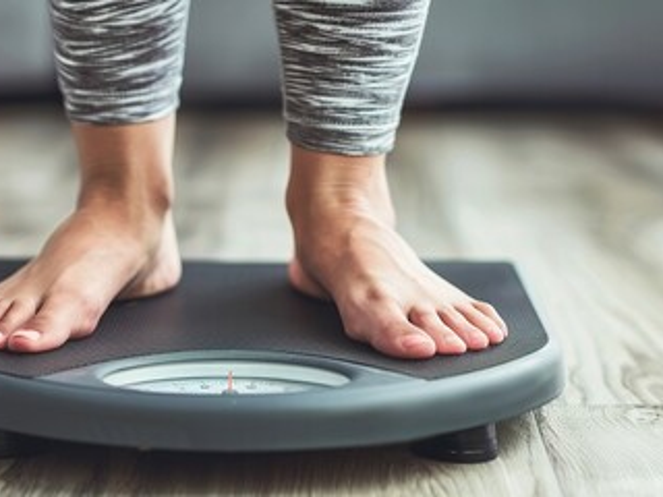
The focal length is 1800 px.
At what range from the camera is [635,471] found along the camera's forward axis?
1.13 m

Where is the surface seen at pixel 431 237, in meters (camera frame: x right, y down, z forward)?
(0.10, -0.01, 1.77)

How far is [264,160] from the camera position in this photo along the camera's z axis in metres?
2.14

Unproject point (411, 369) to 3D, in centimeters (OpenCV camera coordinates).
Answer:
(5, 7, 110)

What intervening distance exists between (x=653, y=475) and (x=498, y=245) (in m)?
0.66

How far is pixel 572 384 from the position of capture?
4.30 feet

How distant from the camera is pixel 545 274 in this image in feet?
5.41

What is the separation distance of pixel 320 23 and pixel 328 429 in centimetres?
31

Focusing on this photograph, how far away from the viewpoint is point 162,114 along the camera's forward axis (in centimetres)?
130

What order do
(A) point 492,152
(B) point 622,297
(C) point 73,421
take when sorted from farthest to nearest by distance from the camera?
(A) point 492,152
(B) point 622,297
(C) point 73,421

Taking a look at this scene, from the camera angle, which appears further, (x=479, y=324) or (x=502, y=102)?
(x=502, y=102)

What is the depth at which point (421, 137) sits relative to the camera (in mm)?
2279

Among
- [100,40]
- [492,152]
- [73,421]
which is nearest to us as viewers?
[73,421]

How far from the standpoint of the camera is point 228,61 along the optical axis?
232cm

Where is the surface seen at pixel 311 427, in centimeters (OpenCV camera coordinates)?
(-1, 10, 104)

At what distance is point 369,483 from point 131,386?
0.52ft

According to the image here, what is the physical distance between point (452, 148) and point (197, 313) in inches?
40.3

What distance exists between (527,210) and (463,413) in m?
0.85

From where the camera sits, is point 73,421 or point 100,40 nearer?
point 73,421

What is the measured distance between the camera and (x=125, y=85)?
127cm

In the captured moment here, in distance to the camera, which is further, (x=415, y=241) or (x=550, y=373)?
(x=415, y=241)

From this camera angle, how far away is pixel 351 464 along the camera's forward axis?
1123mm

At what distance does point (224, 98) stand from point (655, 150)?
572 millimetres
